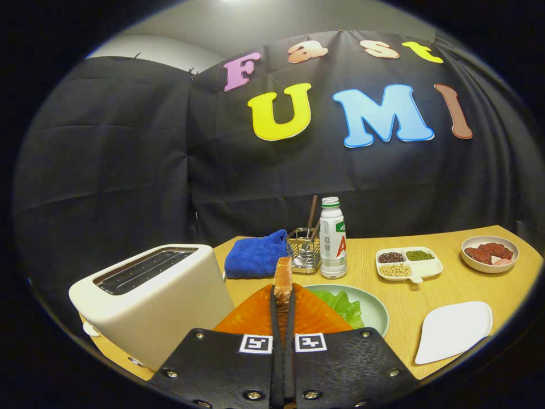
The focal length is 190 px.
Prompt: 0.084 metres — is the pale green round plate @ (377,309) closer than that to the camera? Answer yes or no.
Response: No.

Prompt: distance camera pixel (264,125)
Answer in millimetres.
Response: 789 millimetres.

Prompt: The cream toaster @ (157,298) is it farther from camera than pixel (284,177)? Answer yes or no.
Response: No.

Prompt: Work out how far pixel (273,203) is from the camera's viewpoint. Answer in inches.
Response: 32.3 inches.

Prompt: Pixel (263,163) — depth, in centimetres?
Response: 81.8 centimetres.

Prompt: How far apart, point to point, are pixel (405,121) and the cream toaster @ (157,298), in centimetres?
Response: 82.2 centimetres.

